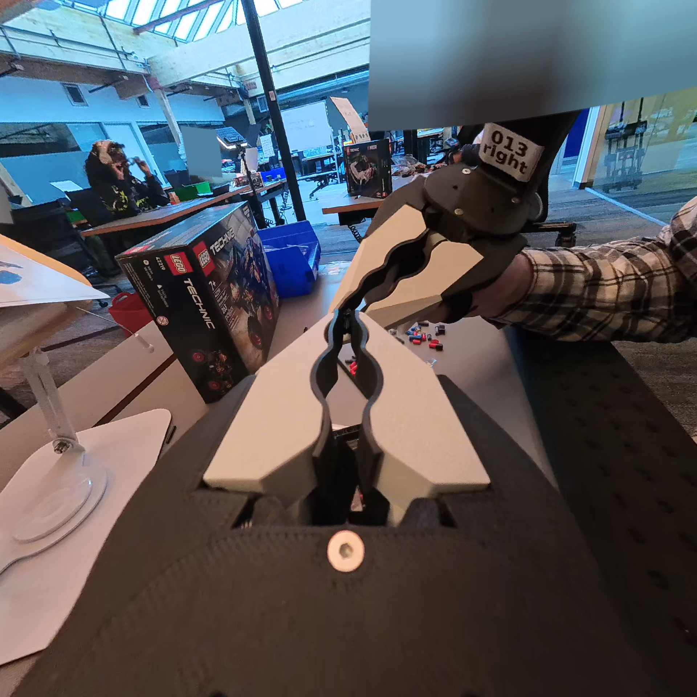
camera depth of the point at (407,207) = 19.5cm
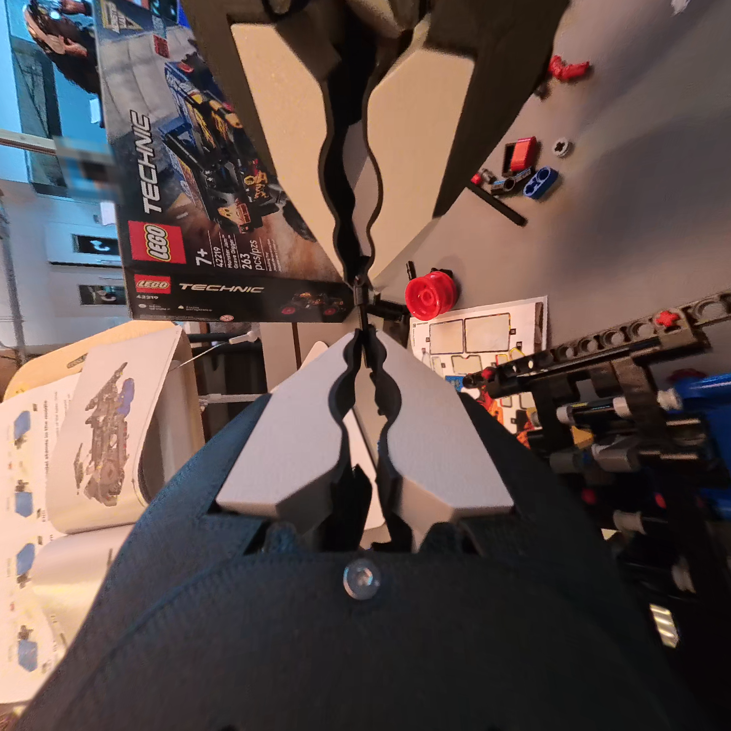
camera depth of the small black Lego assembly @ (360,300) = 14.9cm
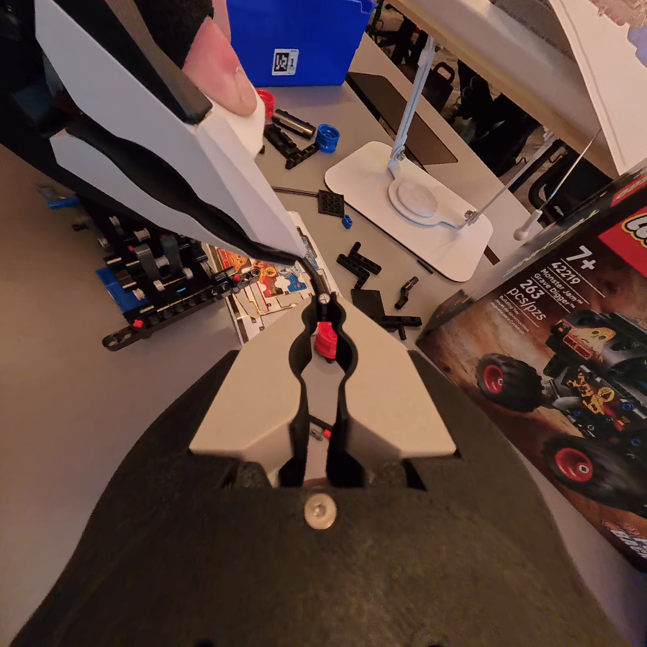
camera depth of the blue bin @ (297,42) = 37.2cm
